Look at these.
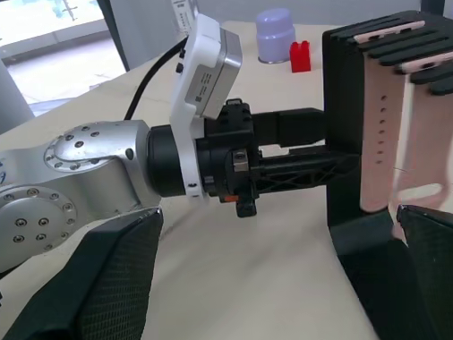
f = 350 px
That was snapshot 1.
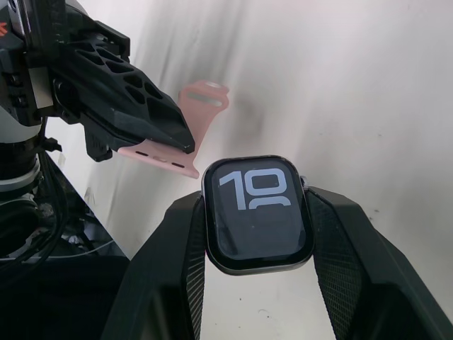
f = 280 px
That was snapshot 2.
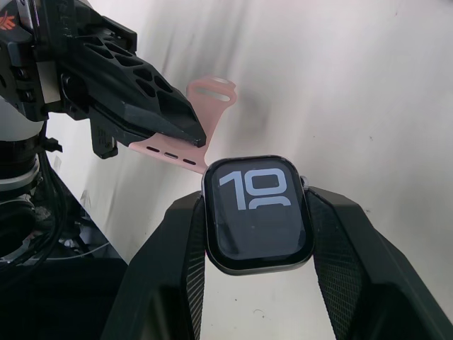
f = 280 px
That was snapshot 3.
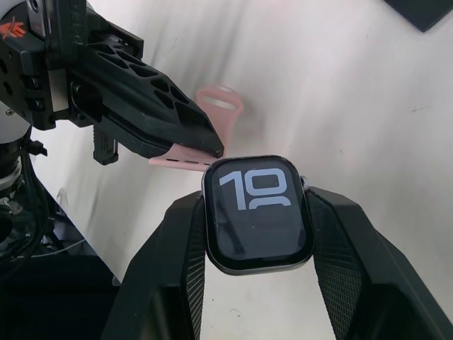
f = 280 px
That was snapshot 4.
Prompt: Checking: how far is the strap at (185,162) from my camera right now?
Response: 13.4 cm.

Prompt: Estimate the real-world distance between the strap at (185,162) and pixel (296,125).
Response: 6.9 cm.

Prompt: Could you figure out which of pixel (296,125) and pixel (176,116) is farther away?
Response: Pixel (296,125).

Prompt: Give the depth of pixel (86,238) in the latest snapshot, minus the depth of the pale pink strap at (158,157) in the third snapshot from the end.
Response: 20.0 cm.

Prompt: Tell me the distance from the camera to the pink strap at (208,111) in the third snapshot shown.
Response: 15.5 cm.

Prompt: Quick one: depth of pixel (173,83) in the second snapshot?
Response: 27.1 cm.

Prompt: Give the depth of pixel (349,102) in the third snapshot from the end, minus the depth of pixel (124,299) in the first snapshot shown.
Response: 7.2 cm.

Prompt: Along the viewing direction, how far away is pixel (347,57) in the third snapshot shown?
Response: 14.9 cm.

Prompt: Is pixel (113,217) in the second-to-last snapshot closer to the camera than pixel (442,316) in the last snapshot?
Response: No.

